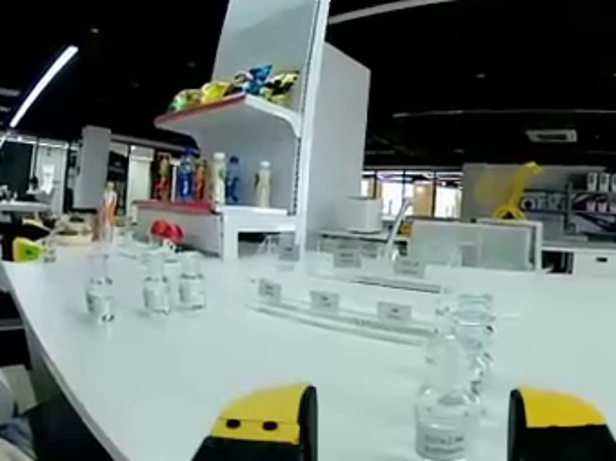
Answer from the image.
The camera is separated from the surface at (178, 126) by 5.3 feet.
The distance from the camera to the surface at (273, 35) comes out to 5.2 feet.
Of the surface at (411, 144) and the surface at (329, 84), the one in front from the camera's view is the surface at (329, 84).
Between the surface at (148, 247) and the surface at (420, 151), the greater distance from the camera belongs to the surface at (420, 151).
